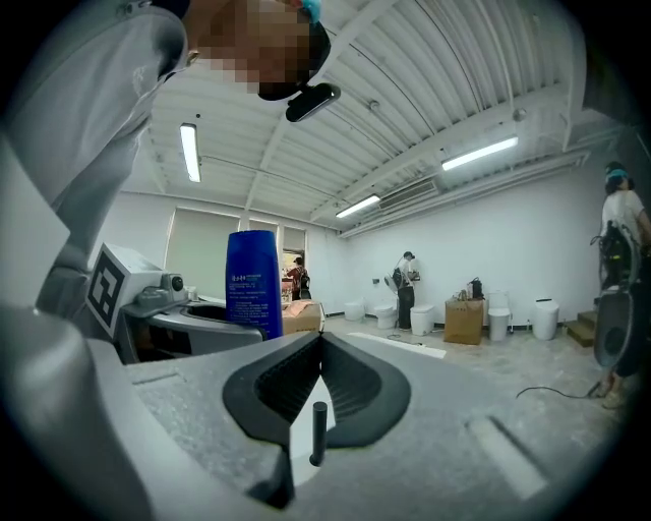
The surface at x=327, y=203 is how far from the camera? Roughly is fine.
about 346 cm

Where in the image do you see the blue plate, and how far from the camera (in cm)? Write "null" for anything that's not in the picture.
null

Point to the bottle. Write "null" for anything that's not in the picture.
x=253, y=281

How far would I have to move to get from the surface at x=310, y=121 to the surface at x=391, y=222 in a straight line? Roughly is fine.
about 295 cm

